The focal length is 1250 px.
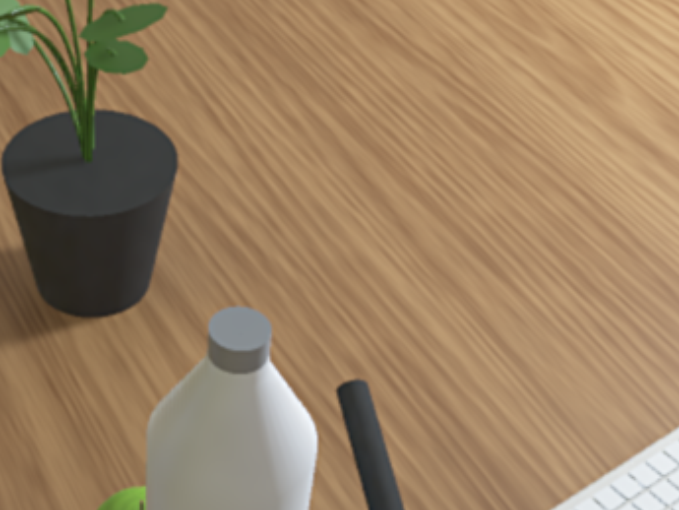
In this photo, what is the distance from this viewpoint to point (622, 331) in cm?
108.3

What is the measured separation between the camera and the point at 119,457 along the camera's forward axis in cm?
91.6

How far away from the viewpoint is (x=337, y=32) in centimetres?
140.4

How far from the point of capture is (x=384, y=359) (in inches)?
40.44

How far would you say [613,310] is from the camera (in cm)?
110.2
